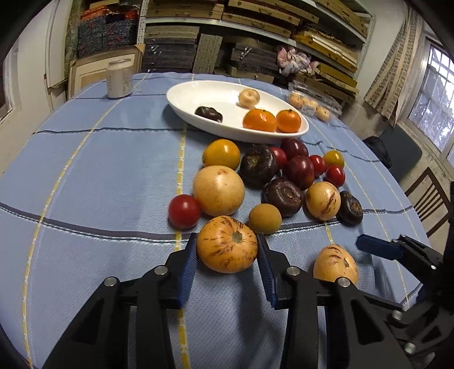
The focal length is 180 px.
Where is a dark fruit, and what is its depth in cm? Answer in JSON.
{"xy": [281, 192], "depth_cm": 16.4}
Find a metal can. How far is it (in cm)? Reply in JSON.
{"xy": [120, 69], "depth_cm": 24.5}
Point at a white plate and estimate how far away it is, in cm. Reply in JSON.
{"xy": [185, 96], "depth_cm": 28.7}
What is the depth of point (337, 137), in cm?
38.0
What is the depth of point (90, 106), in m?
0.253
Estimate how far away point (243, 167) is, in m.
0.183
